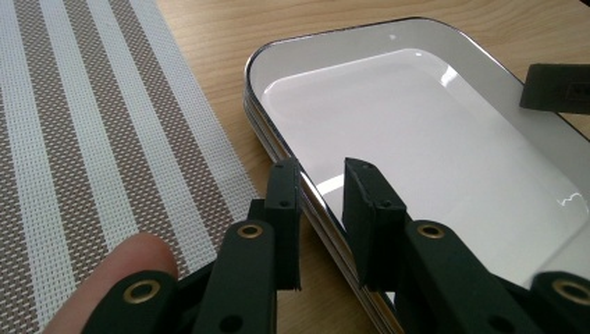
Query: Answer this for the image: the spot at (345,20) closer to the camera than the spot at (28,68)?
Result: no
Query: How far apart, point to point, are the spot at (550,110) and the spot at (159,124)? Report lengths in inches.
Result: 7.8 inches
Query: hey which is further back, the spot at (159,124) or the spot at (401,283)
Result: the spot at (159,124)
